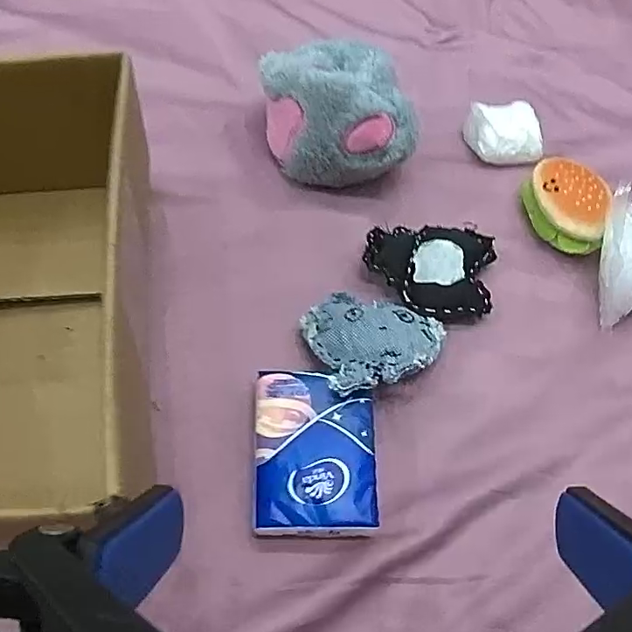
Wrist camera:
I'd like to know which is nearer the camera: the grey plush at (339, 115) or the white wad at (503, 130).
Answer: The grey plush.
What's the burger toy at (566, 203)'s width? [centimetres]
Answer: 5.1 centimetres.
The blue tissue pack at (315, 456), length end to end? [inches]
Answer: 2.8 inches.
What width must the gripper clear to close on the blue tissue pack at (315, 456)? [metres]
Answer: 0.050 metres.
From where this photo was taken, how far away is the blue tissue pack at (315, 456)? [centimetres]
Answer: 26.7 centimetres.
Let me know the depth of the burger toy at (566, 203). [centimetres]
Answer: 34.3 centimetres.
